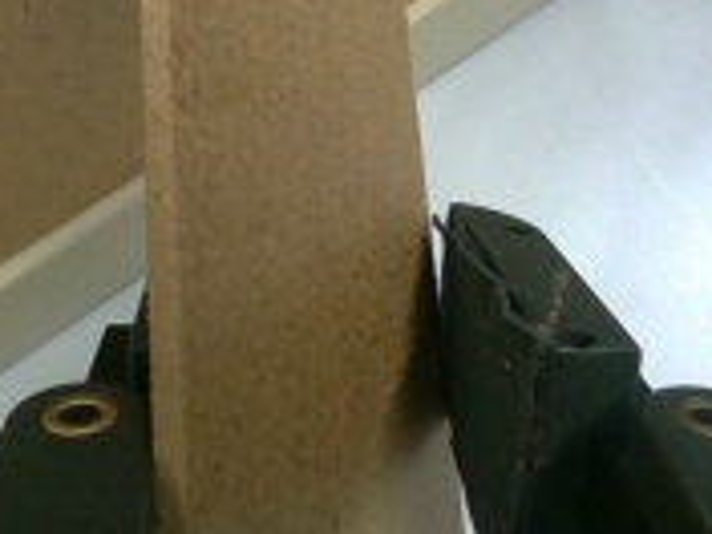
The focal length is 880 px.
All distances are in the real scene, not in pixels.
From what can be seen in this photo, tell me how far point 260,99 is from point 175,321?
2.4 cm

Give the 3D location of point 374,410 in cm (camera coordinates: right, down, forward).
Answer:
(0.2, 1.5, 9.0)

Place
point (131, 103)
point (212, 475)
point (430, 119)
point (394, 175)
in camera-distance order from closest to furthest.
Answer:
point (212, 475) < point (394, 175) < point (131, 103) < point (430, 119)

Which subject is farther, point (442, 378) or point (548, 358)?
point (442, 378)

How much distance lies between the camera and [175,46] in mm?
73

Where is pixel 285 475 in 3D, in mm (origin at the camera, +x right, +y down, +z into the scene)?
(-6, 18, 77)

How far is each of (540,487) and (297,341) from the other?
25 millimetres

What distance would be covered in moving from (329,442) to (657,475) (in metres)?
0.029

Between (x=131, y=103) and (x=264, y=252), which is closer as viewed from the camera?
(x=264, y=252)

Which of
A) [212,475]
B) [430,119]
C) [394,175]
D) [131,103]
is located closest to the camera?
[212,475]

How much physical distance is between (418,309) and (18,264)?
0.325ft

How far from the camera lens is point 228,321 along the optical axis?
0.073 meters

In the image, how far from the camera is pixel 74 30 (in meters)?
0.146

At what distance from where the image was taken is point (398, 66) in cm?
10.7

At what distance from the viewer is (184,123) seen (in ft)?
0.236

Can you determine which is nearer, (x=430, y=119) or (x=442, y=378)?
(x=442, y=378)

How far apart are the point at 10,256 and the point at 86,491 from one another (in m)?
0.115

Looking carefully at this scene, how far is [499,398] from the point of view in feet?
0.282

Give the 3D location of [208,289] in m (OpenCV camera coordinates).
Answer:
(-0.012, 0.002, 0.072)

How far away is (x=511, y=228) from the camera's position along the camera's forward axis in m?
0.100

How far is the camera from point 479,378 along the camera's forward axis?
0.298 feet

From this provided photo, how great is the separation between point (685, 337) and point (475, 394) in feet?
0.335

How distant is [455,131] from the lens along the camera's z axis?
0.681ft
